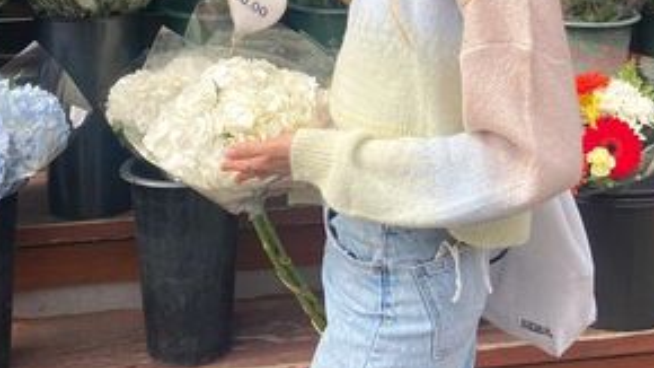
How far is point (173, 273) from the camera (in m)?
2.186
